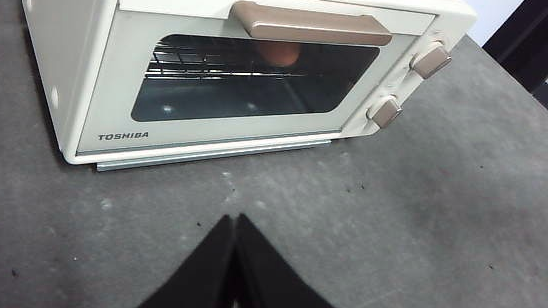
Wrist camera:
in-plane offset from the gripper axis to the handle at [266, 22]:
right: 18 mm, then up: 28 mm
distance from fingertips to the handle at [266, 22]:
183 mm
